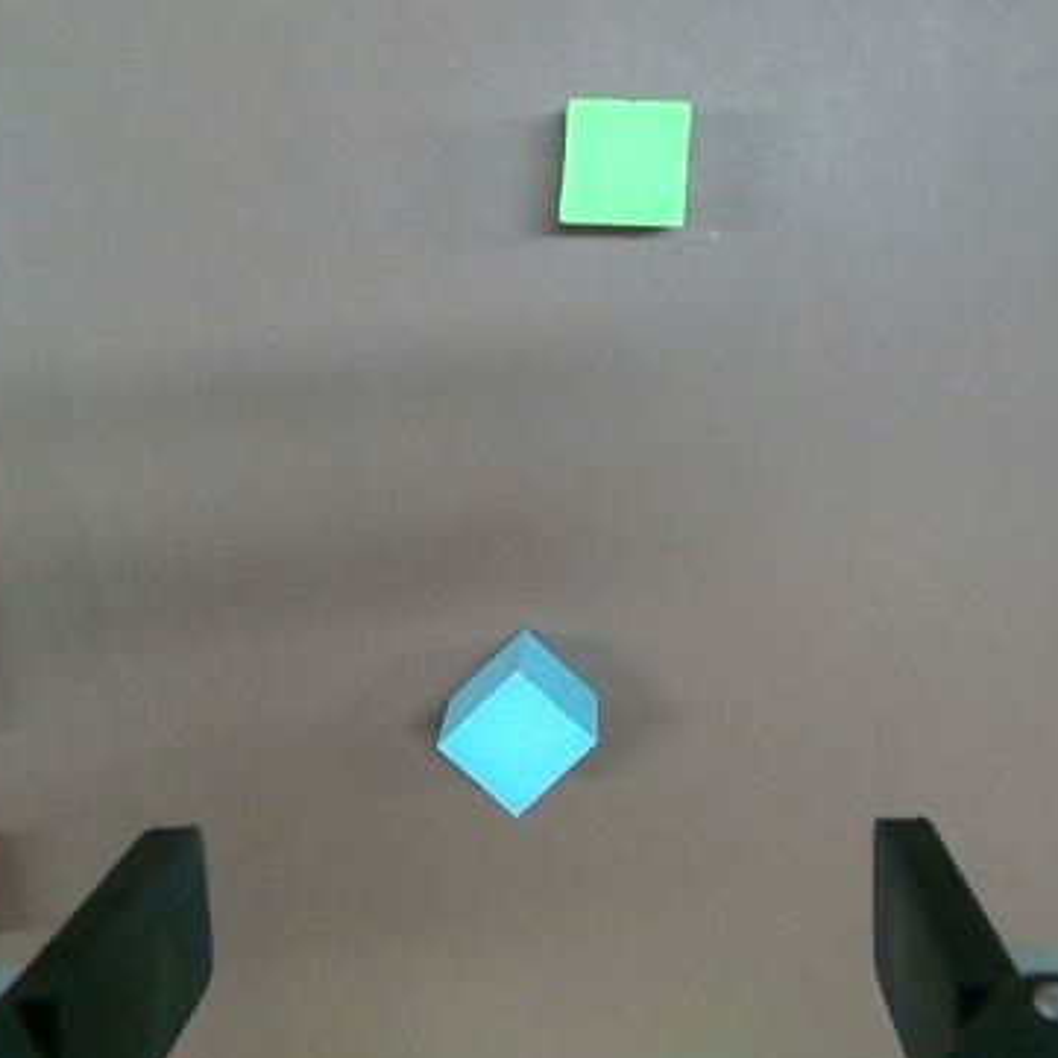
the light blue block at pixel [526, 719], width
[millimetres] My estimate is 76 millimetres.
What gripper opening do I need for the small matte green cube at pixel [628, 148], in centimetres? I'd put it at 6.0 centimetres.
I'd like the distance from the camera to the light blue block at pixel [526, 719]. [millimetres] It's about 589 millimetres away.
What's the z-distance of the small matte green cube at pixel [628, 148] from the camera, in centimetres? It's roughly 53.5 centimetres from the lens.
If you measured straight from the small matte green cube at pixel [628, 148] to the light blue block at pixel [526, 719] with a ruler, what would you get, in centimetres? They're about 29.3 centimetres apart.
